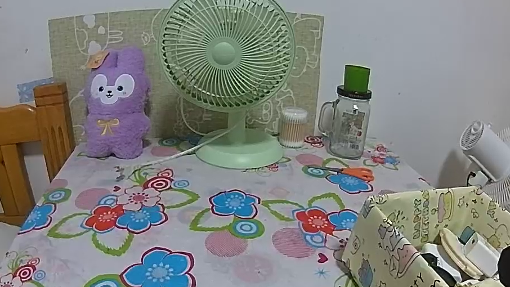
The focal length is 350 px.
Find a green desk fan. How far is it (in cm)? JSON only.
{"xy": [228, 40], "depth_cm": 47.8}
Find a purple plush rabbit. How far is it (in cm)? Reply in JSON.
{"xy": [115, 93], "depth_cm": 62.4}
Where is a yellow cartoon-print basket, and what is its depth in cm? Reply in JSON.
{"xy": [375, 261], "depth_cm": 31.8}
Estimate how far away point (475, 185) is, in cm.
72.7
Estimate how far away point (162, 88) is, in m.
0.71
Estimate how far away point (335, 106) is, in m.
0.66
